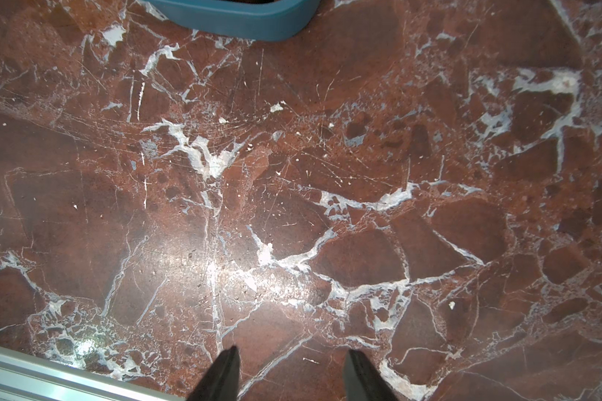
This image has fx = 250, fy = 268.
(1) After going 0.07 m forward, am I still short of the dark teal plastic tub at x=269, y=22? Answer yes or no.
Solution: yes
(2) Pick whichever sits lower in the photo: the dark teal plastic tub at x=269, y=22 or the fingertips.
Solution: the fingertips
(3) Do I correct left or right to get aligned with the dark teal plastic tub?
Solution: left
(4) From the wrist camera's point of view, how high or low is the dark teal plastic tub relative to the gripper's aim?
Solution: 0.123 m up
